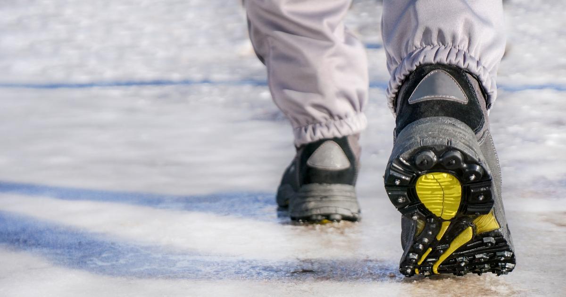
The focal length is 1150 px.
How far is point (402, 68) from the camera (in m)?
0.97
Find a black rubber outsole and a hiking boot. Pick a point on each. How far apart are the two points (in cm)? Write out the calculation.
Black rubber outsole: pixel (464, 218), depth ≈ 92.5 cm
Hiking boot: pixel (446, 178), depth ≈ 89.9 cm
Difference across the image ≈ 3.8 cm
Depth difference = 92.5 − 89.9 = 2.6 cm
Distance = √(difference across the image² + depth difference²) = √(3.8² + 2.6²) = 4.6 cm
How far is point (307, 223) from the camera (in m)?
1.22
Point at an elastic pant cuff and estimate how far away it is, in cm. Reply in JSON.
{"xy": [439, 59], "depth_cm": 94.9}
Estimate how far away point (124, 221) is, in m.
1.25
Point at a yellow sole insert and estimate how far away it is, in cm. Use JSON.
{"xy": [439, 193], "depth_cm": 90.7}
